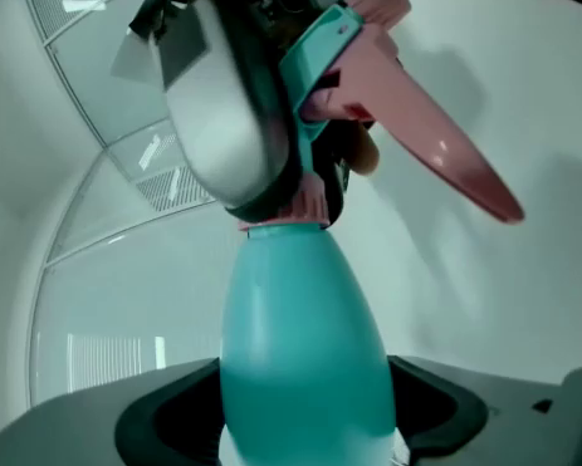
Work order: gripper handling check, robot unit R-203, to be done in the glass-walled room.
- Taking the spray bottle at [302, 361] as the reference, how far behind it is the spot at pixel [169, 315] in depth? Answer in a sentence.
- The spot at pixel [169, 315] sits 440 mm further back.
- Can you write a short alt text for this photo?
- A wrist camera view of a teal and pink spray bottle between dark gripper fingers, with a pale wall and glass panels behind it.
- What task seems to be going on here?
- A spray bottle seems to be getting gripped or handled, perhaps to pass it over or to spray it.
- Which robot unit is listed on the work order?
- The work order lists robot unit R-203.
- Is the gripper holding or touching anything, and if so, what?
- The gripper has a teal spray bottle with a pink trigger between its fingers.
